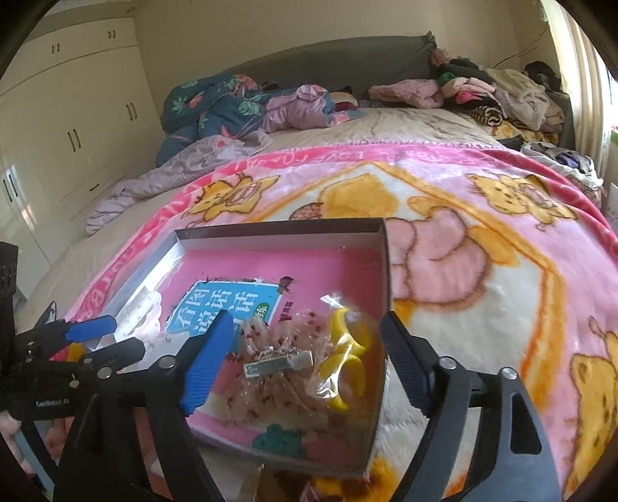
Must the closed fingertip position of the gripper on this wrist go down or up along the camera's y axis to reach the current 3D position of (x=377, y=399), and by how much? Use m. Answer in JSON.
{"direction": "down", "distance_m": 0.046}

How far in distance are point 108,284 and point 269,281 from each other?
1.088 ft

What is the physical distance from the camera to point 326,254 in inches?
10.38

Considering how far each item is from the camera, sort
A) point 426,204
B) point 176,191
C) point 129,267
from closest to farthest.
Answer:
point 426,204, point 129,267, point 176,191

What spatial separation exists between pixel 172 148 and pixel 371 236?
1.231 meters

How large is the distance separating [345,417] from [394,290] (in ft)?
0.403

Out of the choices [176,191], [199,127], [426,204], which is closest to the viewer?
[426,204]

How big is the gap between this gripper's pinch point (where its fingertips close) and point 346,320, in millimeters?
48

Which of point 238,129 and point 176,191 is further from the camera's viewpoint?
point 238,129

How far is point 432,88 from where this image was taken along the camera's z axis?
1.081m

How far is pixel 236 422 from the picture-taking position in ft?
0.444

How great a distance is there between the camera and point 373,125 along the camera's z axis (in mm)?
873

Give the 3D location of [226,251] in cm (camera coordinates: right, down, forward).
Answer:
(-10.9, -0.4, 31.1)

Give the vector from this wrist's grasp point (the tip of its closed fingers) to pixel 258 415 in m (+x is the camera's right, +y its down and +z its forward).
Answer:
(-0.034, 0.073, 0.003)

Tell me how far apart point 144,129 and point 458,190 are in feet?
9.643

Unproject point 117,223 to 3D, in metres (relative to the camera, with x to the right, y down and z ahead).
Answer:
(-0.709, -0.113, 0.676)

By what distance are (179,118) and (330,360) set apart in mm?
1420

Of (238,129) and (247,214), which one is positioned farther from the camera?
(238,129)

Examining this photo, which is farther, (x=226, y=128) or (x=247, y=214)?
(x=226, y=128)

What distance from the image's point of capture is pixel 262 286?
9.54 inches

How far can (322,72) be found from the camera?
145.2 centimetres

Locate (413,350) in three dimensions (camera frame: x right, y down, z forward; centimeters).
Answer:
(4.0, 3.6, 7.7)

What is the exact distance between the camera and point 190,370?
68mm

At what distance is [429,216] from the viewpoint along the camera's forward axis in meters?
0.283

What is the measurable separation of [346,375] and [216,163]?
80.2 cm

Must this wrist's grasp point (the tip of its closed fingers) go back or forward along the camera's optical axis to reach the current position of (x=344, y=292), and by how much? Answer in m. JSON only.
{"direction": "forward", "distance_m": 0.089}

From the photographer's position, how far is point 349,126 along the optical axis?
3.048 feet
